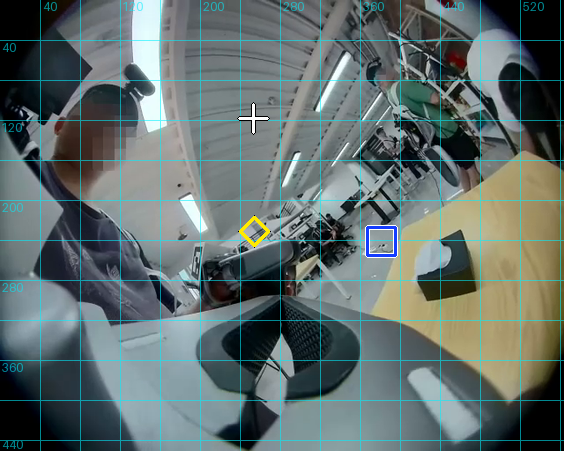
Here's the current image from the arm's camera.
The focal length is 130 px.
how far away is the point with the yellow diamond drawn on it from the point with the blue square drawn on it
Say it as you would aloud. three hundred seventy-four centimetres
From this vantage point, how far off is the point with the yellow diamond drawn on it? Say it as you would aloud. four hundred fifty-nine centimetres
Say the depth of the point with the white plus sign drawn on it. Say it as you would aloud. one hundred seventy-one centimetres
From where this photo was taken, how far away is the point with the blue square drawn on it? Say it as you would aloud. two hundred seven centimetres
